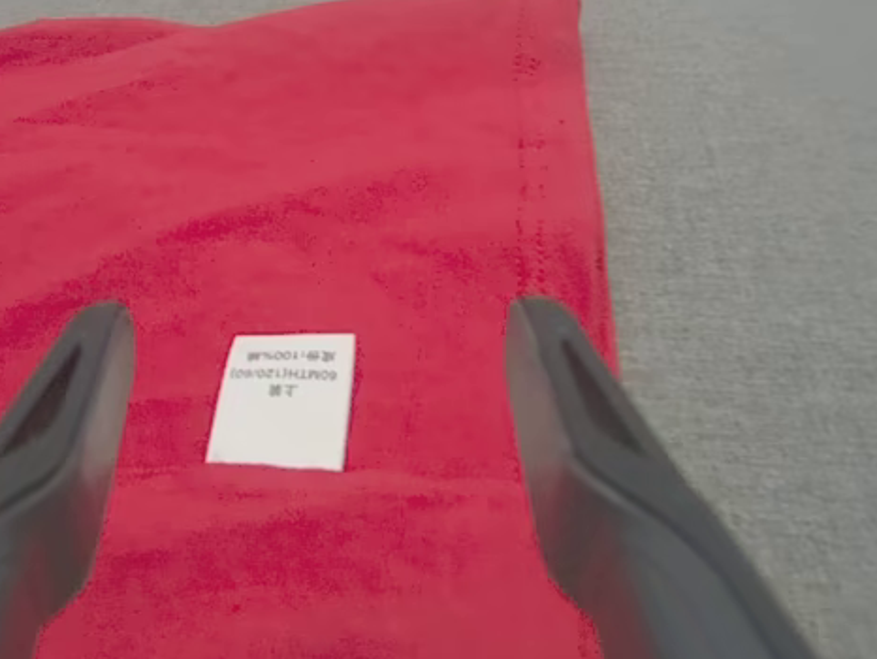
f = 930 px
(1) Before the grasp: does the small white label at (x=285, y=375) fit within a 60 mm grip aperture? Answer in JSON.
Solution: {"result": true}
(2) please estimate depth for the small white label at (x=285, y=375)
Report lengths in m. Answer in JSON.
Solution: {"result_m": 0.185}
